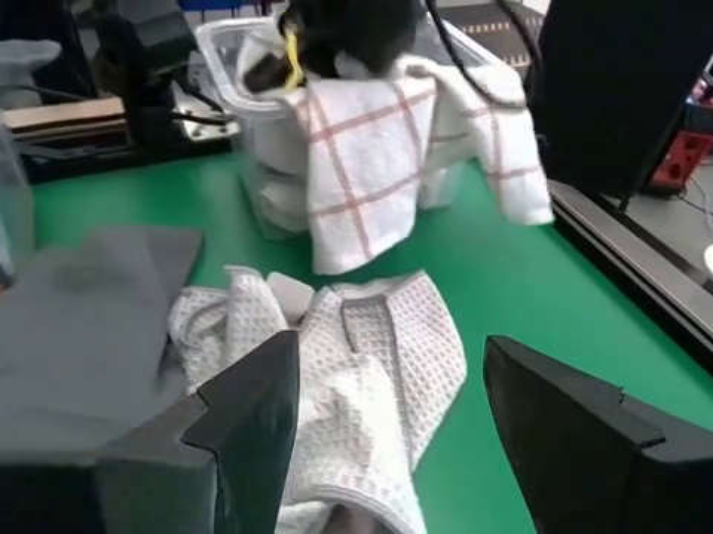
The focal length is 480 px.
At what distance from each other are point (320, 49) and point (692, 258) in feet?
6.353

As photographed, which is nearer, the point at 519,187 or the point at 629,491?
the point at 629,491

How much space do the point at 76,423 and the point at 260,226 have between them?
258 millimetres

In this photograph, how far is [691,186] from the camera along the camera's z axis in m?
2.169

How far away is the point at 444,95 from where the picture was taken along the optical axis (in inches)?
15.66

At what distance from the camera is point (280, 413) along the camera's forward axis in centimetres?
8.4

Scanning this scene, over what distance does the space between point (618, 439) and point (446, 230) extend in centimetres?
44.6

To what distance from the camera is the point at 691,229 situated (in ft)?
6.343

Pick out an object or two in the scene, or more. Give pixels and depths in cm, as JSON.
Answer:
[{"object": "white waffle towel", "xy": [348, 370], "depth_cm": 30.8}]

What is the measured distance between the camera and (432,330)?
388 mm

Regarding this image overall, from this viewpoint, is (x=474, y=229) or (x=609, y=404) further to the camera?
(x=474, y=229)

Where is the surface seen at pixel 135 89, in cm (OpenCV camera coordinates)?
(-23.0, -18.5, 49.6)

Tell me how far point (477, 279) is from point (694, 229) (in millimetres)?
1944

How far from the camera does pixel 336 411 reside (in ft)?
0.853

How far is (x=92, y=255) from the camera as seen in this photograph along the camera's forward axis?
0.324m

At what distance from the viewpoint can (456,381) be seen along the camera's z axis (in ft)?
1.174

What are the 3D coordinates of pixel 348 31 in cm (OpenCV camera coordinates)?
(-0.6, -17.3, 35.2)

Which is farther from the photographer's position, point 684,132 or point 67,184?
point 684,132
